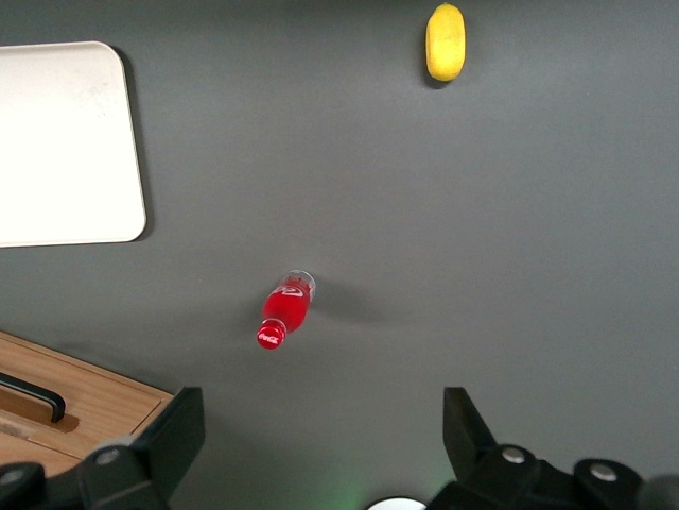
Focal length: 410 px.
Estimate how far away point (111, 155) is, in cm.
58.4
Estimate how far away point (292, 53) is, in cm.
55.1
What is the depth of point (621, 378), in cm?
63.3
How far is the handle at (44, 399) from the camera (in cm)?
56.4
